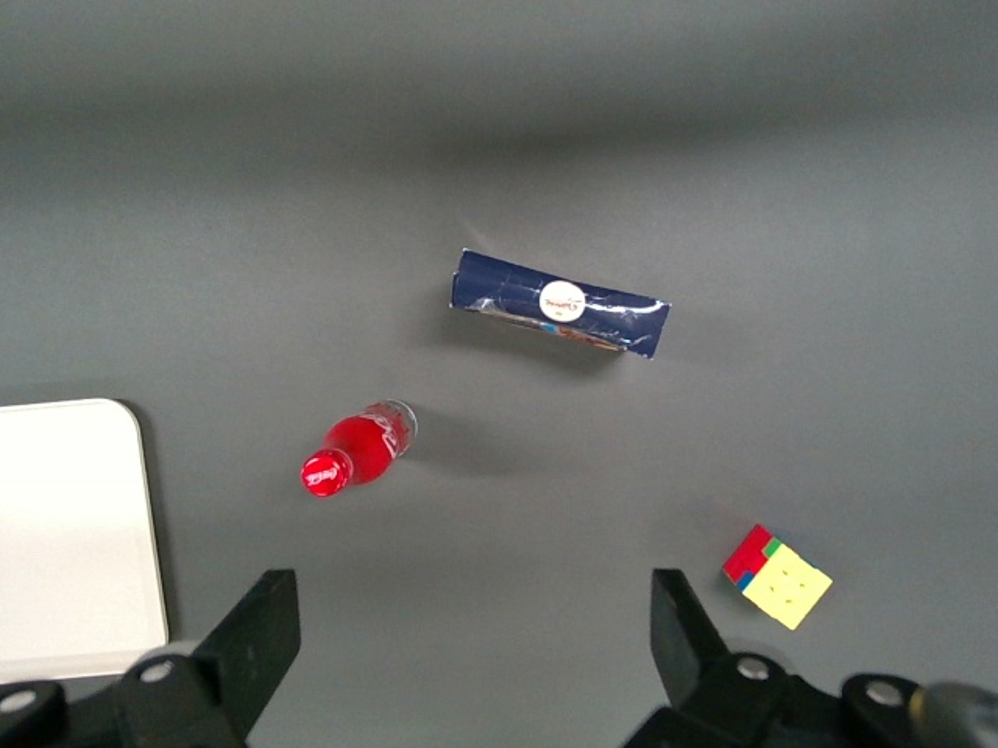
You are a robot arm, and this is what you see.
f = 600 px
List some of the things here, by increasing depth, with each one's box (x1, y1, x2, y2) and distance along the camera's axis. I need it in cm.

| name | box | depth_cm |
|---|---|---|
| red soda bottle | [301, 400, 416, 499] | 42.2 |
| dark blue box | [451, 249, 671, 358] | 42.9 |
| colorful toy cube | [724, 525, 833, 630] | 51.7 |
| white tray | [0, 399, 167, 683] | 57.9 |

